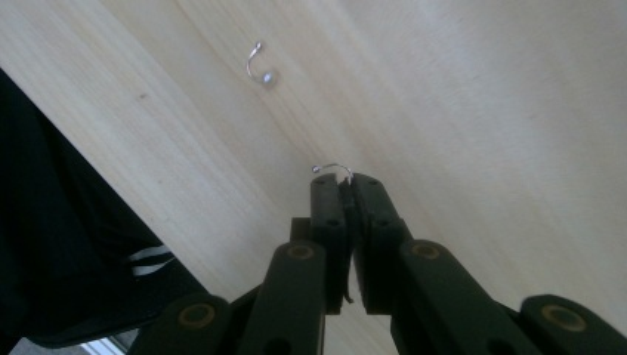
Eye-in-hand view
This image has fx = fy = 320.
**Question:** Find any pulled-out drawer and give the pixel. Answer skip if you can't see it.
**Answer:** skip

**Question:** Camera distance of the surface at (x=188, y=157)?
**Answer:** 126 millimetres.

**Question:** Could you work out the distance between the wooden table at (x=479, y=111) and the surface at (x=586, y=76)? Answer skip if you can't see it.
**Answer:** 38 millimetres.

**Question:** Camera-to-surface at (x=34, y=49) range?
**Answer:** 118 millimetres.

